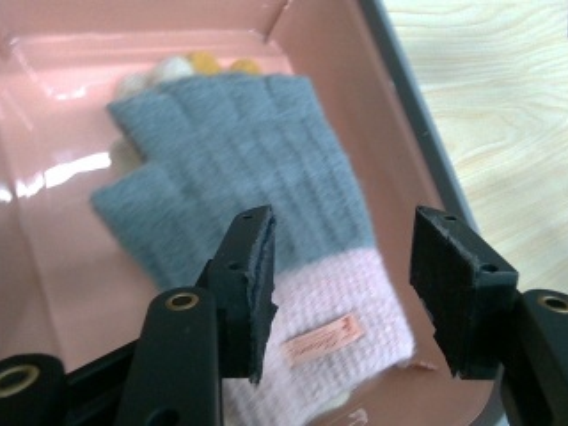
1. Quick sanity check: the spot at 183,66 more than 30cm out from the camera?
No.
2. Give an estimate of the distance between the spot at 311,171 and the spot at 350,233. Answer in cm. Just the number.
3.3
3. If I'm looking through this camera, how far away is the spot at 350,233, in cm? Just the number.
16.5
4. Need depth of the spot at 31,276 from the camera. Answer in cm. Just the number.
18.6
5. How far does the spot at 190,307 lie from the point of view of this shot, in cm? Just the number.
6.8
